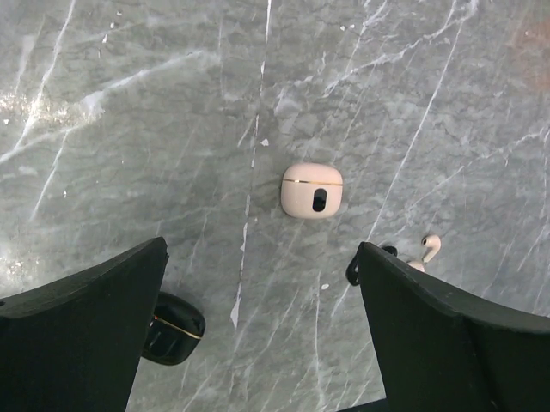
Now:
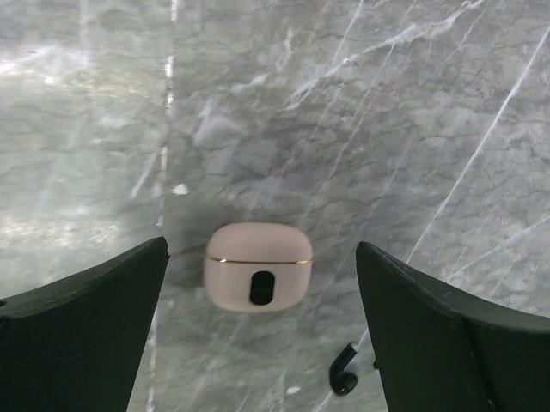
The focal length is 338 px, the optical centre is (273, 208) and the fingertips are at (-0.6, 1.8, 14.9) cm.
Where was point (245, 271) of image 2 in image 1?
[310, 188]
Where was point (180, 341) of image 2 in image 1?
[259, 247]
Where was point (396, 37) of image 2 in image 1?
[376, 60]
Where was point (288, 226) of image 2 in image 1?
[328, 165]
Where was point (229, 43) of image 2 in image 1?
[293, 56]
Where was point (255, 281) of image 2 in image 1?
[316, 195]
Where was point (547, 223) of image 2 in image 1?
[457, 175]
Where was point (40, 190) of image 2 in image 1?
[186, 138]
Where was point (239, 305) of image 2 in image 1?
[305, 212]
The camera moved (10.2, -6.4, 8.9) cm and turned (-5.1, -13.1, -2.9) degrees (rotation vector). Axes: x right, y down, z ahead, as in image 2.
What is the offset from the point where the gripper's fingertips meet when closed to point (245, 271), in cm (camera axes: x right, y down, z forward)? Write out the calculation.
Match in image 1: (310, 188)
Lens distortion: small
Without the rotation = (310, 188) rotated by (5.1, 13.1, 2.9) degrees = (394, 160)
Shift in x = 394 - 245 = 149 px
Pixels from centre = 394 - 273 = 121 px
Depth = (focal length * move right - pixels from centre * move ahead) / shift = (338 * 10.2 - 121 * 8.9) / 149 = (3447.6 - 1076.9) / 149 = 2370.7 / 149 = 15.9 cm
Right of the camera = (x - centre x) * depth / focal length = (245 - 273) * 15.9 / 338 = -1.3 cm
Down from the camera = (y - centre y) * depth / focal length = (271 - 208) * 15.9 / 338 = 3.0 cm
Offset = (right, down, depth) - fingertips = (-1.3, 3.0, 15.9) - (-0.6, 1.8, 14.9) = (-0.7, 1.2, 1.0) cm
Between the fingers? maybe
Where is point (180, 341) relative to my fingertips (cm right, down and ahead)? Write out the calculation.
Match in image 1: (259, 247)
Lens distortion: small
Without the rotation = (259, 247) rotated by (5.1, 13.1, 2.9) degrees = (336, 218)
Shift in x = 336 - 180 = 156 px
Pixels from centre = 336 - 273 = 63 px
Depth = (focal length * move right - pixels from centre * move ahead) / shift = (338 * 10.2 - 63 * 8.9) / 156 = (3447.6 - 560.7) / 156 = 2886.9 / 156 = 18.5 cm
Right of the camera ~ -5.2 cm
Down from the camera ~ 7.4 cm
Offset = (right, down, depth) - fingertips = (-5.2, 7.4, 18.5) - (-0.6, 1.8, 14.9) = (-4.6, 5.6, 3.6) cm
Between the fingers? no
